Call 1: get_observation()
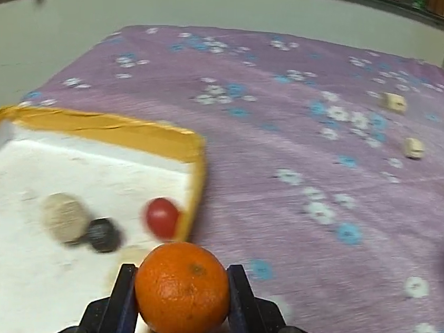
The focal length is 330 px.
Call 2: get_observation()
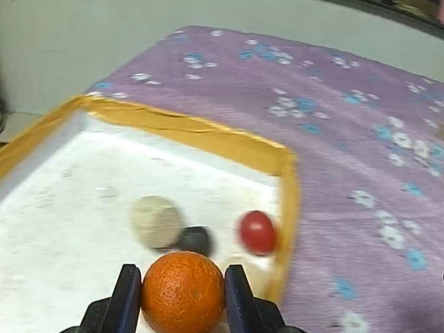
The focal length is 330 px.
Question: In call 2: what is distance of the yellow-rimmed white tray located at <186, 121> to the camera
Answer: Around 284 mm.

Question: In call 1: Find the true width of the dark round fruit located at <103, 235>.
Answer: 25 mm wide.

